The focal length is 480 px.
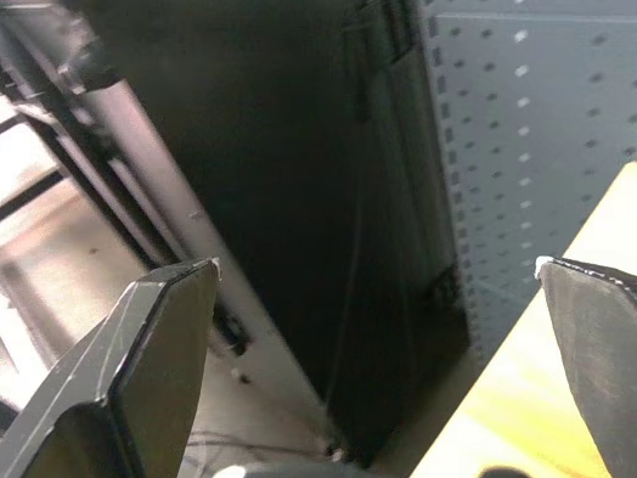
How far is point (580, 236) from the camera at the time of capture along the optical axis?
281 millimetres

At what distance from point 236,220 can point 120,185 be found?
8.34 inches

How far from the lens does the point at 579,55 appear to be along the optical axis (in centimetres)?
31.3

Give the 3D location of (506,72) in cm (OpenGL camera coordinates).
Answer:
(15.1, 13.4, -37.3)

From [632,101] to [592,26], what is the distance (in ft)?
0.187

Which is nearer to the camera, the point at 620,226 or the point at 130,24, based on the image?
the point at 620,226

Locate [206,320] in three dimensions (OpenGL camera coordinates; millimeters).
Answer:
(-23, -17, -98)

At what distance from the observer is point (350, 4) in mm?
469

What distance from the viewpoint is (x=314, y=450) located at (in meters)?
0.970

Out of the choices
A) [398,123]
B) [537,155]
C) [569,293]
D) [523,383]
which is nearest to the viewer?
[569,293]

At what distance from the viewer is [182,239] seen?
0.575m

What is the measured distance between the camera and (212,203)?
0.434 metres

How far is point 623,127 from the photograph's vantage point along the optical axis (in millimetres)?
320

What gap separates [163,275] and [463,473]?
0.177 meters

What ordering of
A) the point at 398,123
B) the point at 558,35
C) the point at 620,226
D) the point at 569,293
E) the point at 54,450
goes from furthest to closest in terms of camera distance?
the point at 398,123
the point at 558,35
the point at 620,226
the point at 569,293
the point at 54,450

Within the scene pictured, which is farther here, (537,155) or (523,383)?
(537,155)

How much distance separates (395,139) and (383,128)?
32 millimetres

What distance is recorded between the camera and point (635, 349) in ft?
0.231

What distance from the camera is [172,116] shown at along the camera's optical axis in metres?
0.375

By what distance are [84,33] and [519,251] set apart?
0.455 metres

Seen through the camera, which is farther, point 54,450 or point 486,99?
point 486,99

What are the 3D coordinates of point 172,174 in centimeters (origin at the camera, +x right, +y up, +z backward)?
(-12.5, 5.5, -41.3)

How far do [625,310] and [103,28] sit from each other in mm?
341
